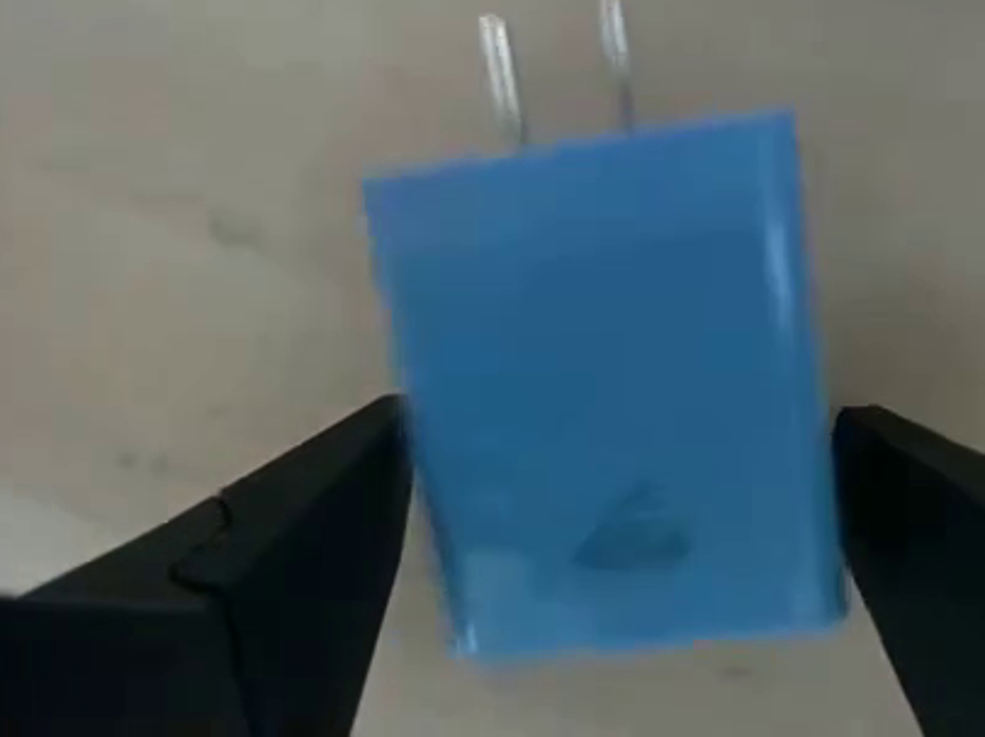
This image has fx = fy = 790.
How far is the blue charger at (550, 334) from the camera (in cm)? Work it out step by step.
True size: about 4.7 cm
Edges: (394, 354), (810, 303)
Size in pixels = sqrt((810 - 394)^2 + (354 - 303)^2) = 419 px
Depth = focal length * true size / size in pixels = 790 * 4.7 / 419 = 8.9 cm
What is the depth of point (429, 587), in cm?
12.0
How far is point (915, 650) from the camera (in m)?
0.09
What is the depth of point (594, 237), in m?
0.09
